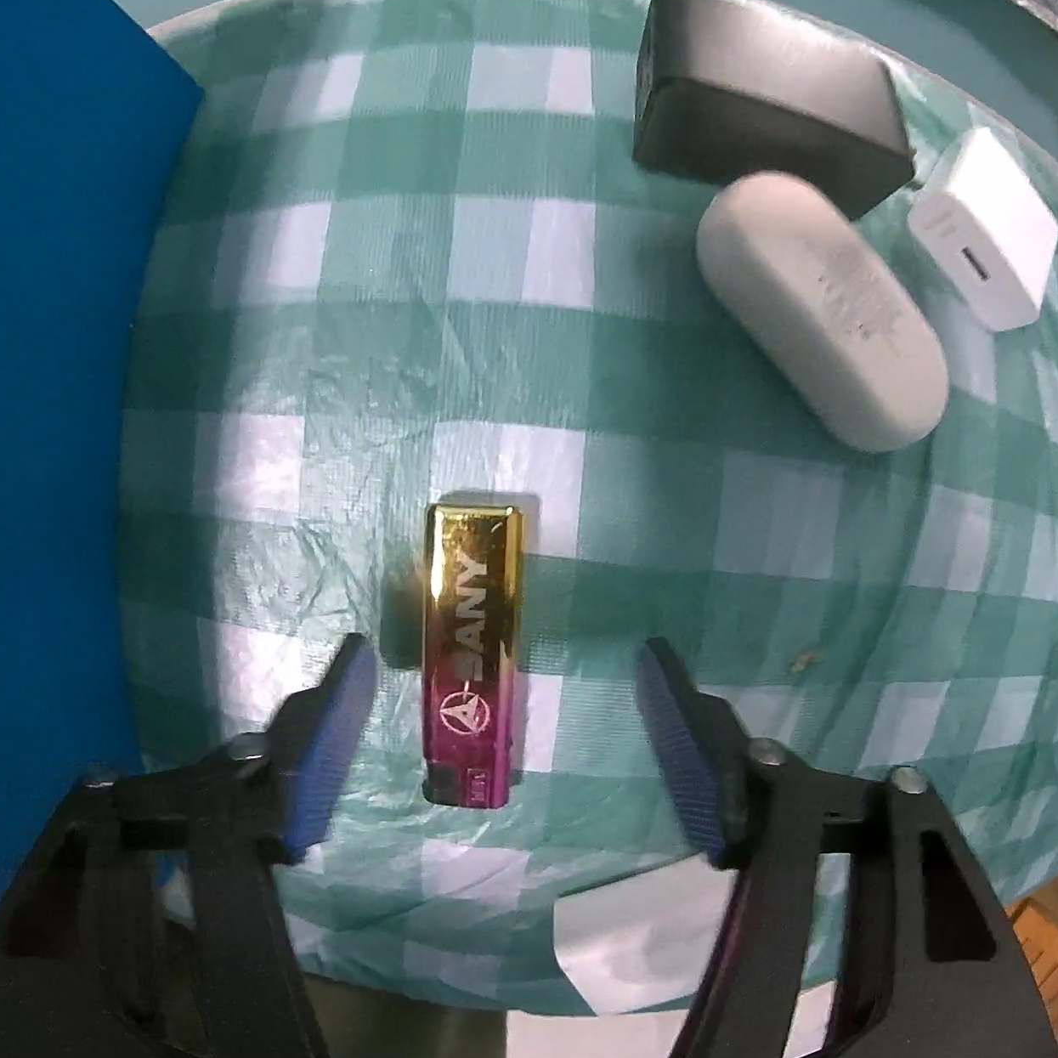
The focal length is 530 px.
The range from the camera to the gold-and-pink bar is 11.8 cm.
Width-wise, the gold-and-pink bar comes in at 2.1 cm.
